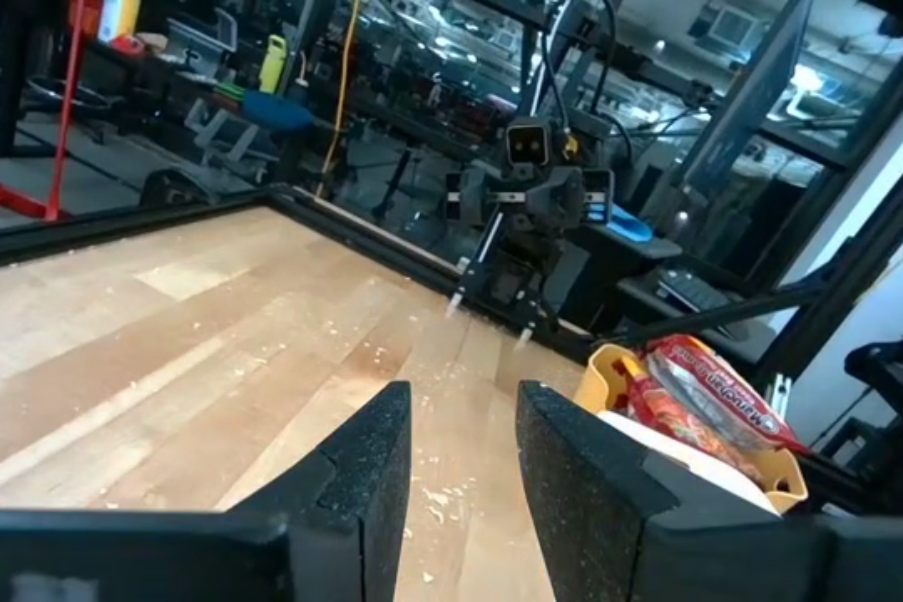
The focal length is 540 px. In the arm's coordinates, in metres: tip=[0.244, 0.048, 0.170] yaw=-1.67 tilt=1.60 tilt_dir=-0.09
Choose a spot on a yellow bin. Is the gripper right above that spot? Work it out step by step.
Yellow bin: pixel (601, 387)
Going straight down, the gripper lands: below the picture
Error right in the picture: about 0.217 m
Error up in the picture: about 0.345 m
Picture right, in the arm's axes = (cos(yaw), sin(yaw)) = (cos(-1.67), sin(-1.67)) = (-0.099, -0.995)
Picture up, in the arm's axes = (-sin(yaw), cos(yaw)) = (0.995, -0.099)
Move = error right * picture right + error up * picture up = 0.217 * (-0.099, -0.995) + 0.345 * (0.995, -0.099) = (0.322, -0.250) m
Target = tip + move = (0.244, 0.048) + (0.322, -0.250) = (0.566, -0.202) m
Length of the move = sqrt(0.322^2 + (-0.250)^2) = 0.408 m
Lined up (within 0.02 m)? 0.408 >= 0.02, so no
